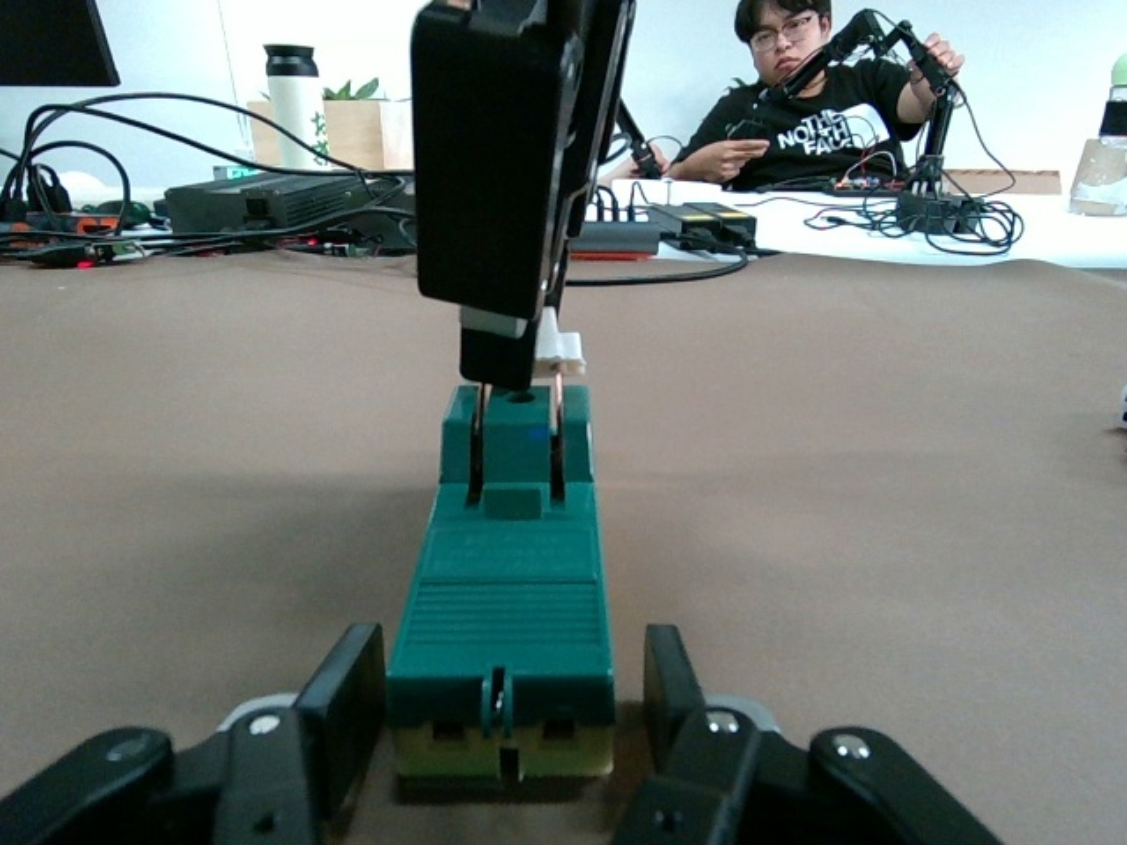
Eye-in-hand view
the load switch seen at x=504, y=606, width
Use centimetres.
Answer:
4.2 centimetres
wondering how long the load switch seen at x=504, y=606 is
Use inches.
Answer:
3.9 inches
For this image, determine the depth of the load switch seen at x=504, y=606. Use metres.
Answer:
0.142 metres
